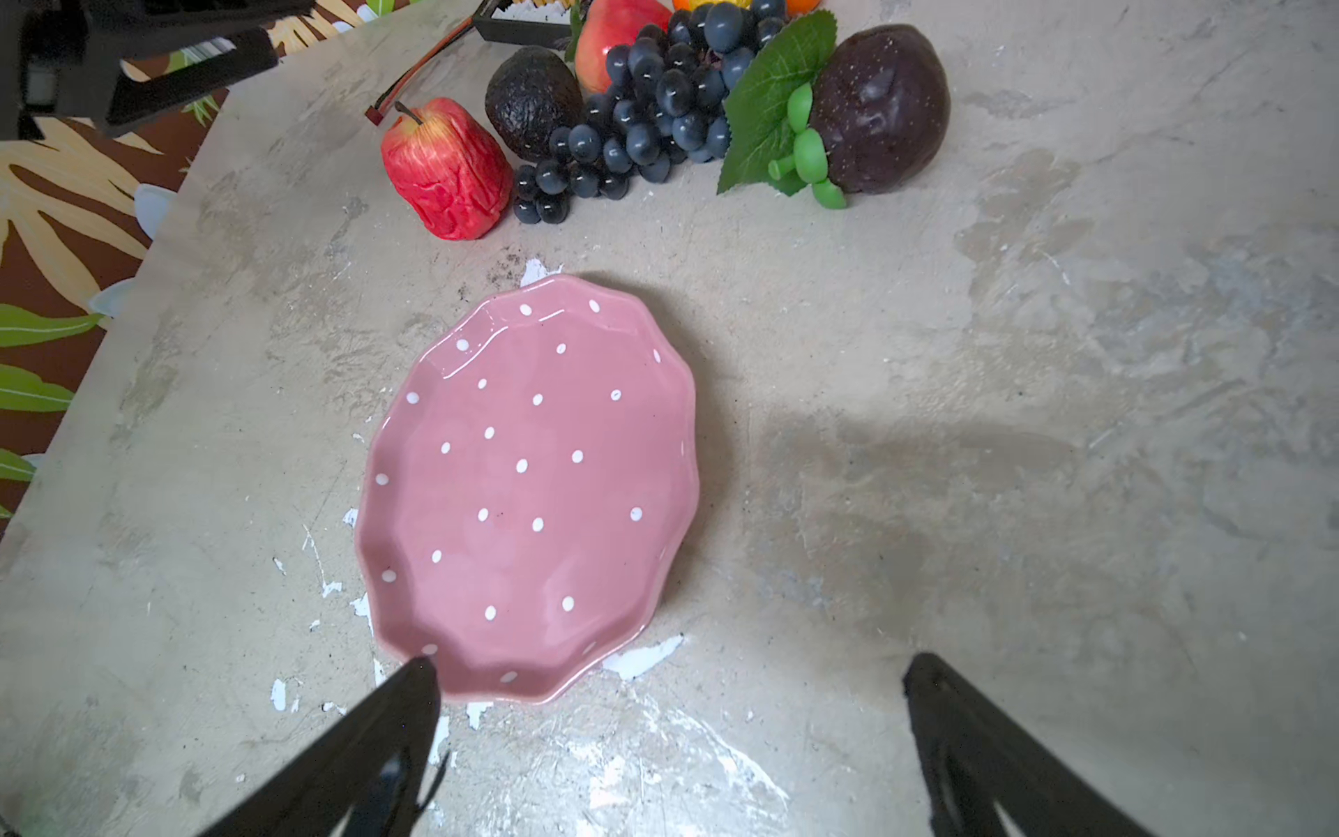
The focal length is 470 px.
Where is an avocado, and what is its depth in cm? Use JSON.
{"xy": [532, 100], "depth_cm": 27.5}
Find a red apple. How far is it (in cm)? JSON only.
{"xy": [443, 158], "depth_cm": 27.3}
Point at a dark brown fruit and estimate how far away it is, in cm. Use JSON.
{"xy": [881, 88], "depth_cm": 18.4}
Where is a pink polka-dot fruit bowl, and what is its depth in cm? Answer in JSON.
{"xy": [527, 510], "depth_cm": 23.7}
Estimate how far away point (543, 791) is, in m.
0.202
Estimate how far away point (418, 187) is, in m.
0.283
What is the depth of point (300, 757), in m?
0.070
